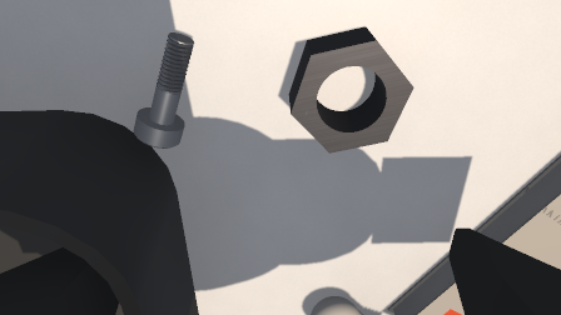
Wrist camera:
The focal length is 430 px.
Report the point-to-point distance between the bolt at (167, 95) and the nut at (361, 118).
61 mm
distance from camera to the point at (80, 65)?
141 mm
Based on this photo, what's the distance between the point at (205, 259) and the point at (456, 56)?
123 mm
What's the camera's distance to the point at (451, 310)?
179 mm
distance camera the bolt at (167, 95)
134 mm
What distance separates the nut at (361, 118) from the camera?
141 mm
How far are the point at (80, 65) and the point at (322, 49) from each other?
77 mm
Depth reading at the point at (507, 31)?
138 mm
